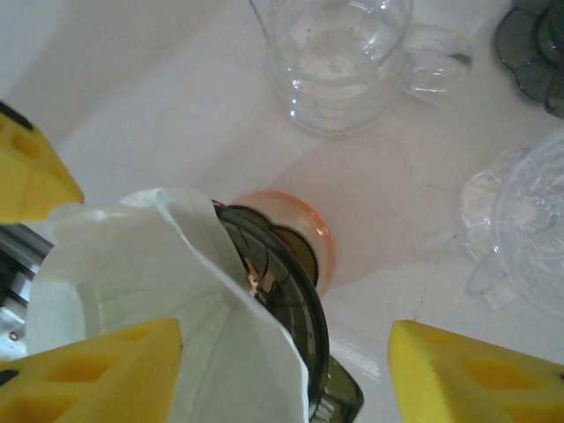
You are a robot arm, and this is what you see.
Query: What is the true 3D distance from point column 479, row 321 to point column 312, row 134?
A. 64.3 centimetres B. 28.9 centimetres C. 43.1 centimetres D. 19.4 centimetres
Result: D
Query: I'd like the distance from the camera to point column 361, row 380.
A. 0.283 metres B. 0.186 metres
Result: A
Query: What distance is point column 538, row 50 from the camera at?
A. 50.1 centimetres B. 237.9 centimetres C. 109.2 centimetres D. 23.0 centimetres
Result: D
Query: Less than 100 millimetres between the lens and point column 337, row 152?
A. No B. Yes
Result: A
